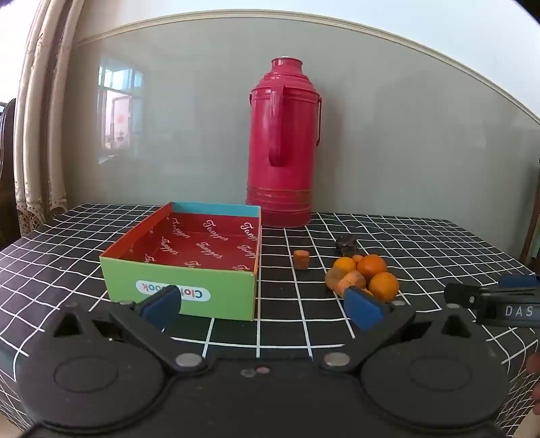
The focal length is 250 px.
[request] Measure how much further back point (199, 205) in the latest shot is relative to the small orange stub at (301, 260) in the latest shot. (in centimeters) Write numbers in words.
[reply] nine centimetres
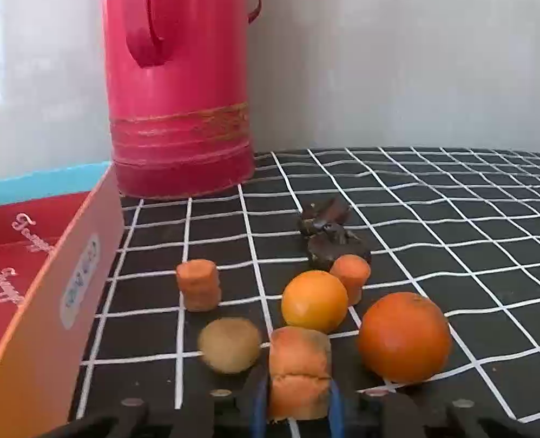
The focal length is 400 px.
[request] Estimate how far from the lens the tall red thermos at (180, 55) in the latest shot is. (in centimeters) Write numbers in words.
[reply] thirty-one centimetres
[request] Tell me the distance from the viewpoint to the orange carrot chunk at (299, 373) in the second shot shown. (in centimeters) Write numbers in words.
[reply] thirteen centimetres
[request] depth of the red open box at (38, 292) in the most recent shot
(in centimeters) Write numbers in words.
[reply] fourteen centimetres
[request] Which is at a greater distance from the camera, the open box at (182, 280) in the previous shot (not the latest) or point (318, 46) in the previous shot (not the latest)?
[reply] point (318, 46) in the previous shot (not the latest)
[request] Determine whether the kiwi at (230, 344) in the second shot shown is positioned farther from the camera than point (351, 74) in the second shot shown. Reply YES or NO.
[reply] NO
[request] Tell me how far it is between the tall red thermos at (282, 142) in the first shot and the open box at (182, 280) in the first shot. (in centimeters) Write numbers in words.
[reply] thirty-three centimetres
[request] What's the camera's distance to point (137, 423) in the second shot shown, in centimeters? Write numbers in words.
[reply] eight centimetres
